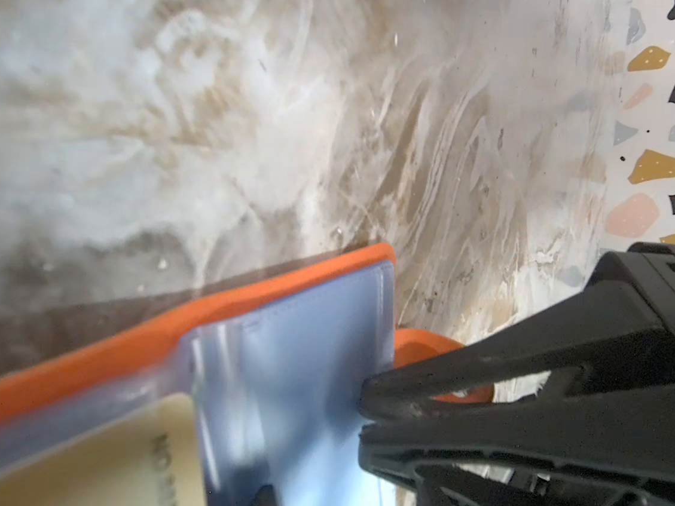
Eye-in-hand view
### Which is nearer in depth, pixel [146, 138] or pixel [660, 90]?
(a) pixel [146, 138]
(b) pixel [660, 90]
a

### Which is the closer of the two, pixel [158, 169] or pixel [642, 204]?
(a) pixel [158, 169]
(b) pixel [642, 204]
a

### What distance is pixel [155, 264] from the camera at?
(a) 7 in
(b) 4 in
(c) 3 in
c

